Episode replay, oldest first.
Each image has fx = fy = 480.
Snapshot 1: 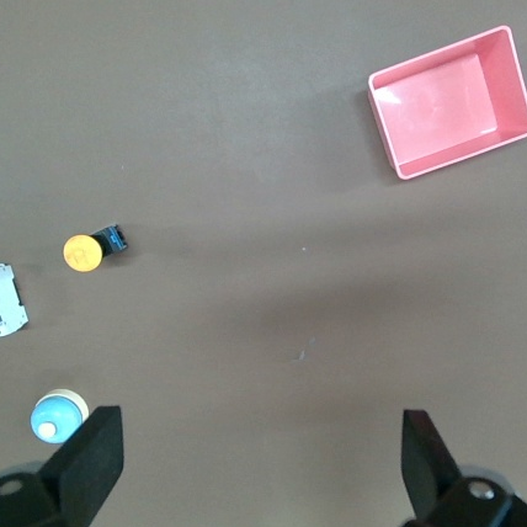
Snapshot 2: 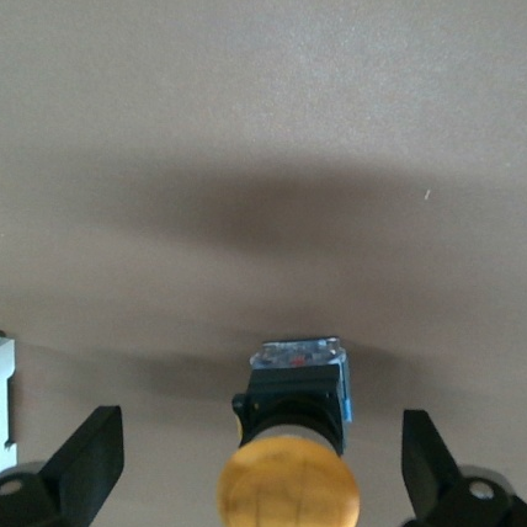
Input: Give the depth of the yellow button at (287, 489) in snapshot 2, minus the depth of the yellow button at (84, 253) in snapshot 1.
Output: -0.367 m
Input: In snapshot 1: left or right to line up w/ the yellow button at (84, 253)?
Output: left
